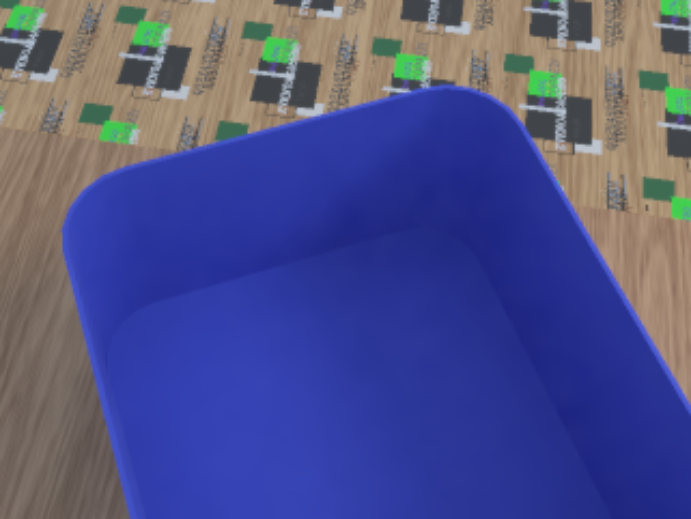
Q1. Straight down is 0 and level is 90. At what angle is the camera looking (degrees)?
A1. About 31 deg.

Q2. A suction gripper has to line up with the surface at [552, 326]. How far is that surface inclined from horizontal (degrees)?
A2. About 90 deg.

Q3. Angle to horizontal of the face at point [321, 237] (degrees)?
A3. About 90 deg.

